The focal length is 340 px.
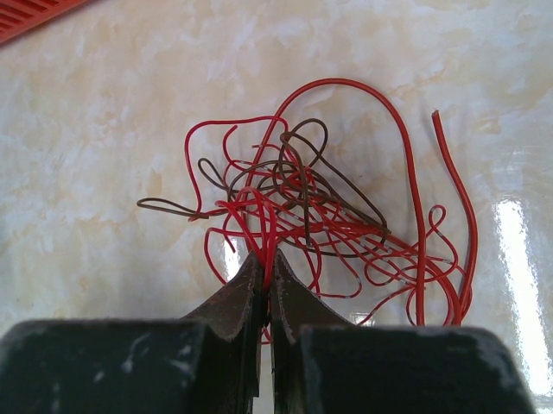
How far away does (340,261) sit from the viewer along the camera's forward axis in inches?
7.67

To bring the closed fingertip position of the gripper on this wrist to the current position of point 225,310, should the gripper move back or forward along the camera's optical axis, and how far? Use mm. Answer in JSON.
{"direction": "back", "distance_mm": 66}

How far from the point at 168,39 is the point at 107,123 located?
84mm

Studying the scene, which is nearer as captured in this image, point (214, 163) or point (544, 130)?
point (544, 130)

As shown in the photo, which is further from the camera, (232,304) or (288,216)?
(288,216)

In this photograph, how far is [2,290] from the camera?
331 mm

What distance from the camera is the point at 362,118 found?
0.19 metres

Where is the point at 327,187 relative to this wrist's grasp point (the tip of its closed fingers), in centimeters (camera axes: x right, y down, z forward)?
(3.4, -3.3, 4.7)

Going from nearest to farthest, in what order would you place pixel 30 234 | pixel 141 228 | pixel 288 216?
1. pixel 288 216
2. pixel 141 228
3. pixel 30 234

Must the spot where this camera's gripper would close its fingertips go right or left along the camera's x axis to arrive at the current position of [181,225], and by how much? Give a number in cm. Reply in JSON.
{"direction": "left", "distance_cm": 6.5}

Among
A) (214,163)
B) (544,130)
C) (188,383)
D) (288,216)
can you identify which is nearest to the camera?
(188,383)

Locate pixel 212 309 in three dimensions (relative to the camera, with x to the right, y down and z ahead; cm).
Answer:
(-1.6, 2.4, 8.3)

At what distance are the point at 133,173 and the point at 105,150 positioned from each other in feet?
0.12

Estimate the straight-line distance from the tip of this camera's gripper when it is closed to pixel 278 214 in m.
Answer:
0.06

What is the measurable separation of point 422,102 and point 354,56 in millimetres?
47

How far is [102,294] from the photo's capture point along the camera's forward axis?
0.27 meters

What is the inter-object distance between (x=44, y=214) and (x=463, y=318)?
1.110ft

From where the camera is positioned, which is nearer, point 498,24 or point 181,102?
point 498,24

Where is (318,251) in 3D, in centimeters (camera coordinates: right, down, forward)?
(2.5, 2.4, 20.0)

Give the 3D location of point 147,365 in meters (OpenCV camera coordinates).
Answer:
(-0.012, 0.014, 0.031)

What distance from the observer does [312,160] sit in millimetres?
203

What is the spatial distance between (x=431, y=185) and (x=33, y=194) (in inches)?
13.24

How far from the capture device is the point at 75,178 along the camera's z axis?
288 millimetres

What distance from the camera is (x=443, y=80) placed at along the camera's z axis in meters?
0.17

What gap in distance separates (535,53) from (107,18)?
29.7 centimetres

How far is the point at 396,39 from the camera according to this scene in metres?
0.18

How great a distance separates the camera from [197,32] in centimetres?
23.7
